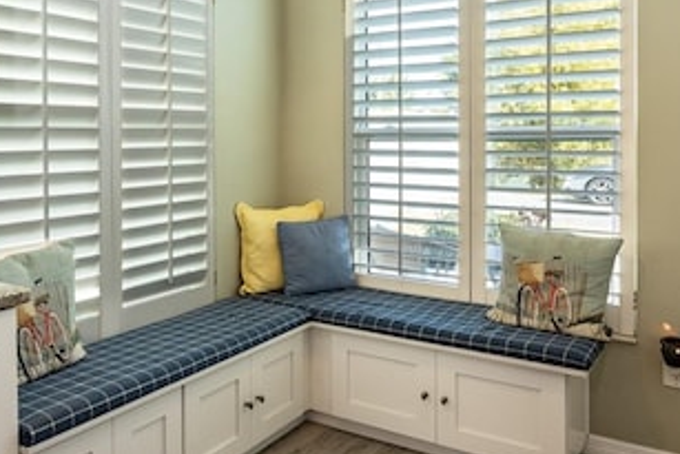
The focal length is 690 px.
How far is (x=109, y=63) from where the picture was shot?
8.22ft

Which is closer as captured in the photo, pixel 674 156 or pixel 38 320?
pixel 38 320

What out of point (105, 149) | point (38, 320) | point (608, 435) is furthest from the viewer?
point (608, 435)

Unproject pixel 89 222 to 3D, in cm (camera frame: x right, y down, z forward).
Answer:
(-93, -2, 250)

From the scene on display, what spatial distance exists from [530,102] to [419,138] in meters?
0.52

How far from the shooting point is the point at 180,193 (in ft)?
9.68

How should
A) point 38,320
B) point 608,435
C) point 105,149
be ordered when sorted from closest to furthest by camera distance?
point 38,320, point 105,149, point 608,435

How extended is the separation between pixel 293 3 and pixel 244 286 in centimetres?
149

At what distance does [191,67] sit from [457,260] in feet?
4.84

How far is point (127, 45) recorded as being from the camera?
2586 millimetres

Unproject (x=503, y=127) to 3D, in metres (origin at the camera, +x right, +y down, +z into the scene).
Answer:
(0.69, -0.44, 3.06)

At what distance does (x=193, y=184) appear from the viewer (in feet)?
9.94

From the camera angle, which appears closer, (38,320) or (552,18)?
(38,320)

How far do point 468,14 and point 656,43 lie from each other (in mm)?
745

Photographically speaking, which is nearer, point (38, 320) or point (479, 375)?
point (38, 320)

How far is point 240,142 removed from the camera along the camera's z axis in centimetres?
334

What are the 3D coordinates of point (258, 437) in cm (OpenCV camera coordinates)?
(-34, 83, 290)

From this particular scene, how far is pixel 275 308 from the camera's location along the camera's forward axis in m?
3.11

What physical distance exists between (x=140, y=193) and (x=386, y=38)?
140 cm

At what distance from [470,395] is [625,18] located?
160 cm

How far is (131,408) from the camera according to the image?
2.21 meters

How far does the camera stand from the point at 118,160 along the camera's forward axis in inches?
102

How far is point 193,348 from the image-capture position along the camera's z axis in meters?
2.52
